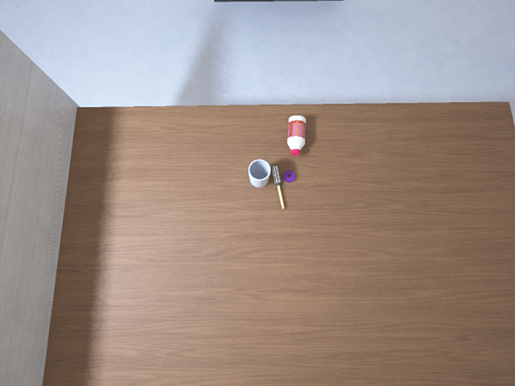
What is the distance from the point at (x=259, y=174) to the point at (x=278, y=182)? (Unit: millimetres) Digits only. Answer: 67
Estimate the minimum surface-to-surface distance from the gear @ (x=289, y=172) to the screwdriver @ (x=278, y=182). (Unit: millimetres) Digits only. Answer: 10
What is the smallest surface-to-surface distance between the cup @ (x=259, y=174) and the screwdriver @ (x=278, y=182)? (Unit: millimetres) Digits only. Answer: 17
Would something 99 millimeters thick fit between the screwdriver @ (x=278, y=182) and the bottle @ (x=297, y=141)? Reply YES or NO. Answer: NO
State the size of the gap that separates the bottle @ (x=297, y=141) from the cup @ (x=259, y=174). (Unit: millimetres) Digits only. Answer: 95
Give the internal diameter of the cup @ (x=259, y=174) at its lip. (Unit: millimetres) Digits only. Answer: 59
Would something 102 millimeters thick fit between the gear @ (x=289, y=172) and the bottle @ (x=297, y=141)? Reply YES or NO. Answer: NO
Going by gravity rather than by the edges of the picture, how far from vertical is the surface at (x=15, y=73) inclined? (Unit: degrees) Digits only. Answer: 0
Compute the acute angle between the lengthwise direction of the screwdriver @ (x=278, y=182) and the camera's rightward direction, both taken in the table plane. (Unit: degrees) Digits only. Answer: 79
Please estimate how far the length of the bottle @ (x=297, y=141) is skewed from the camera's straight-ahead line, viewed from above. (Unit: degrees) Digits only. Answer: 3
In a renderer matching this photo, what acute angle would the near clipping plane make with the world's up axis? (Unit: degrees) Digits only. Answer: 76
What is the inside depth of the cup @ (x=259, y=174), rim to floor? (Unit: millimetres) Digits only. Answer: 88
